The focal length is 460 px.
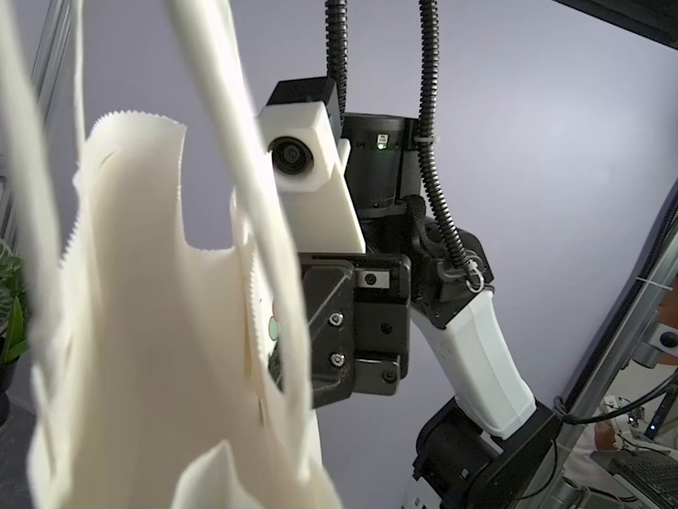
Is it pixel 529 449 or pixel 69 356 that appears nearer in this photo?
pixel 69 356

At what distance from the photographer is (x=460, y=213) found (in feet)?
2.544

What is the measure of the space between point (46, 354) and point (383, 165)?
0.732 feet

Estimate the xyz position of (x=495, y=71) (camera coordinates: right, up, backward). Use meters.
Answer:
(0.230, 0.255, -0.756)

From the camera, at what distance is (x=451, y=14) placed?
2.464ft

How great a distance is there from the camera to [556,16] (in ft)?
2.450

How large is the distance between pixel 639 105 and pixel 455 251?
1.956ft

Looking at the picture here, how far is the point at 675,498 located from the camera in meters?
0.683

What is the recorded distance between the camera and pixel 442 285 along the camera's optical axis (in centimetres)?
32.7

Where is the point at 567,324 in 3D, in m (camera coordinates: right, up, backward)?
(0.359, -0.108, -0.783)

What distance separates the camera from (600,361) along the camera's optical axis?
0.765 metres

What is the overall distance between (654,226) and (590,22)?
297 mm

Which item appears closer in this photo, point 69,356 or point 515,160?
point 69,356

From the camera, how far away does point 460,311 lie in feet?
1.166

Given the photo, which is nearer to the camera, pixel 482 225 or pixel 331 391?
pixel 331 391

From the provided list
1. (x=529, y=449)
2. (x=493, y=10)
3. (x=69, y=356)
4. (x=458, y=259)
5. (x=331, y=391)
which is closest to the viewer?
(x=69, y=356)

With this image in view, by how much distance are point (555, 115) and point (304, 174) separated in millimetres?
664

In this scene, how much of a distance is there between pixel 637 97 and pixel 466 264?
58.7 centimetres

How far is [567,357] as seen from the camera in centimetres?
78.7

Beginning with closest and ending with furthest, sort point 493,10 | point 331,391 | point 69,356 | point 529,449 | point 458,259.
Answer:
point 69,356, point 331,391, point 458,259, point 529,449, point 493,10

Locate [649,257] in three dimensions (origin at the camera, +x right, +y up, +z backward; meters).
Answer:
(0.460, -0.008, -0.761)

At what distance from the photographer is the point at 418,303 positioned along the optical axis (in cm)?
33.9

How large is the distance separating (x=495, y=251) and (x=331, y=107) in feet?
2.029
